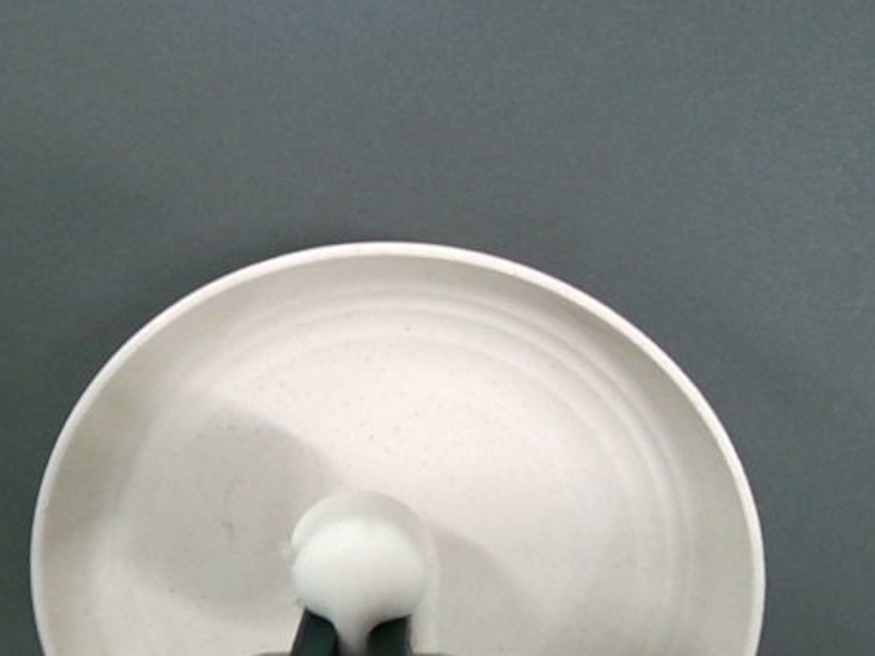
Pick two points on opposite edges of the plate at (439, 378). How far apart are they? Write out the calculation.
Real span ≈ 18.5 cm
Opposite edges: (50, 460), (754, 516)
Apparent span = sqrt((754 - 50)^2 + (516 - 460)^2) = 706 px
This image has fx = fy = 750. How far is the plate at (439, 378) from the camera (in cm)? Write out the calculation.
Distance = focal length * real span / apparent span = 750 * 18.5 / 706 = 19.7 cm
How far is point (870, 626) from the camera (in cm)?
23.0
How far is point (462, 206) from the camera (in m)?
0.21
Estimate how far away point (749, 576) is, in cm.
19.7
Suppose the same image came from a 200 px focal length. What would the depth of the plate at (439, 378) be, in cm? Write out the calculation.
Distance = focal length * real span / apparent span = 200 * 18.5 / 706 = 5.2 cm
